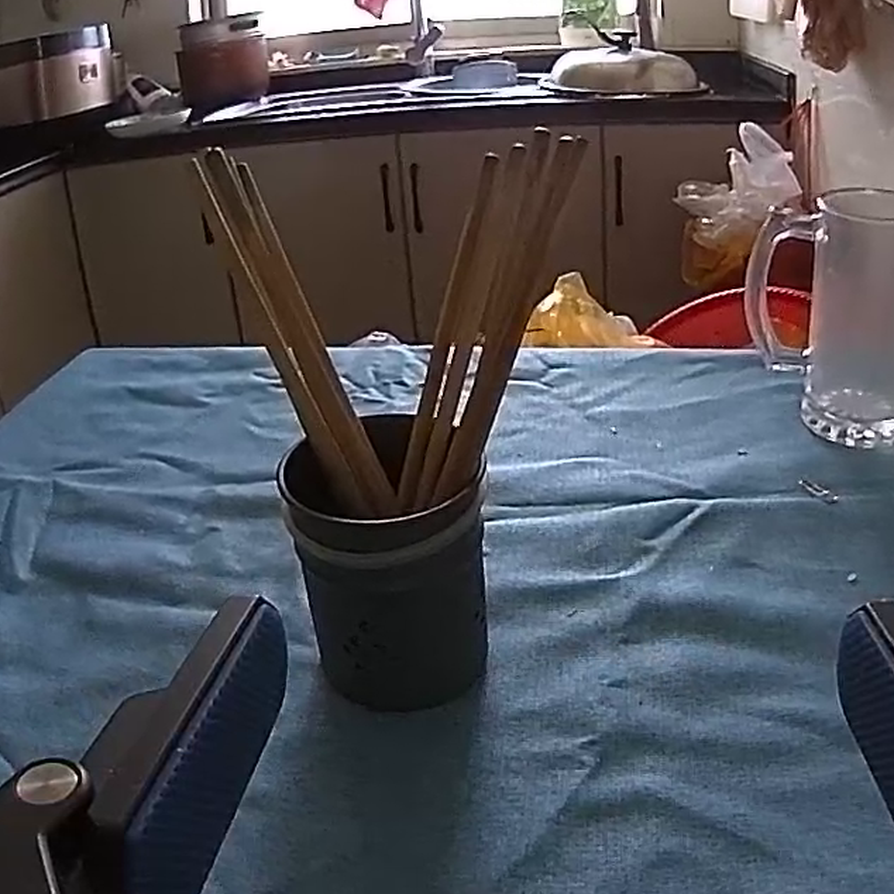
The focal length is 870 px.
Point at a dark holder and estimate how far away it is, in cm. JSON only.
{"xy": [388, 577], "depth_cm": 31.0}
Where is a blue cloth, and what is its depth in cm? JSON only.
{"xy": [577, 884], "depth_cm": 26.5}
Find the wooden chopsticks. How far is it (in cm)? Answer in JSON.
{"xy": [456, 348], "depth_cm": 35.5}
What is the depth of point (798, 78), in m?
1.416
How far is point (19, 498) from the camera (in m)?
0.476
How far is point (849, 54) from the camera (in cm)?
106.9
